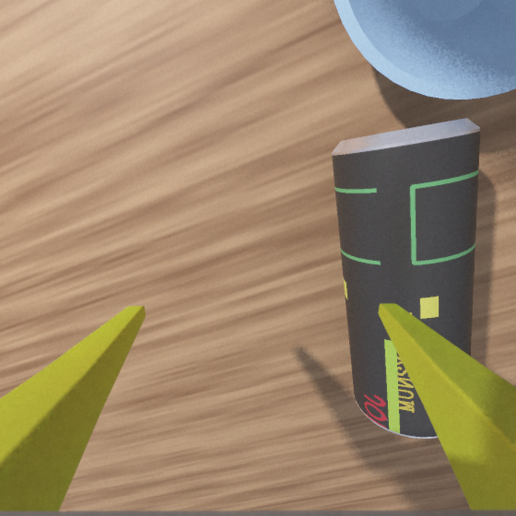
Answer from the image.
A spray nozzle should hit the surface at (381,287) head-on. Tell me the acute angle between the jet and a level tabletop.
about 55°
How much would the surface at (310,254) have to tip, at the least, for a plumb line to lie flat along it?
about 90°
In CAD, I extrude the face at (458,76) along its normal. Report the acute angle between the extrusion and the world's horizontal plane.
about 43°
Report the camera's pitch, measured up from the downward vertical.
about 19°
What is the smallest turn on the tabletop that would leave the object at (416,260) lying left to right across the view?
about 80°
